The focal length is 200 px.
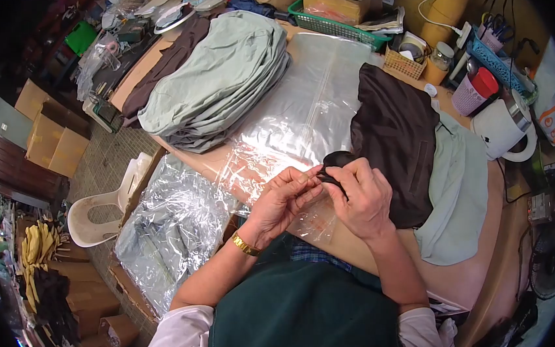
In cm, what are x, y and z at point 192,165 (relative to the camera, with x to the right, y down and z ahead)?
(-20.8, -2.1, 46.1)

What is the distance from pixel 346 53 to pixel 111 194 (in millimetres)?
1237

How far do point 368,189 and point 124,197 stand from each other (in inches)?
46.33

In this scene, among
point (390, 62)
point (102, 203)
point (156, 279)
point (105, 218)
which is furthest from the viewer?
point (105, 218)

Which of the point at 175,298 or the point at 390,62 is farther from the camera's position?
the point at 390,62

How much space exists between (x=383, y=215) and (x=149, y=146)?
5.727 feet

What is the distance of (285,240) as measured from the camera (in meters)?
0.437

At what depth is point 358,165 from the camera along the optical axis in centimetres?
25.0

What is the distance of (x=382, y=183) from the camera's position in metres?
0.253

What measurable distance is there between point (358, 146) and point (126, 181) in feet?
3.819

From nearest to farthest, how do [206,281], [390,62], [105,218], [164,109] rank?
[206,281] < [164,109] < [390,62] < [105,218]

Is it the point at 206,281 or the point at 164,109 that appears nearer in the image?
the point at 206,281

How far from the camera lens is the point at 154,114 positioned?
39.8 centimetres

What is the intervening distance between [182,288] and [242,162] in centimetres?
27.6

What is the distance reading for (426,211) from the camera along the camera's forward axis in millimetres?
319

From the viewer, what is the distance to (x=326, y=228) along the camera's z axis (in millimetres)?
361

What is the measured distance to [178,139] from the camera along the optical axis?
425 mm

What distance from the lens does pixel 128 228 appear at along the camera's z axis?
20.43 inches

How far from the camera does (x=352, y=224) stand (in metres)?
0.261

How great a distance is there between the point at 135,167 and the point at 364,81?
114.2 cm

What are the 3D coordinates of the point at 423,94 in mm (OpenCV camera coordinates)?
(377, -208, 386)

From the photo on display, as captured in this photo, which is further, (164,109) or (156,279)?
(156,279)

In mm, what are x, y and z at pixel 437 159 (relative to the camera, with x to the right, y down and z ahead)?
(380, -36, 365)
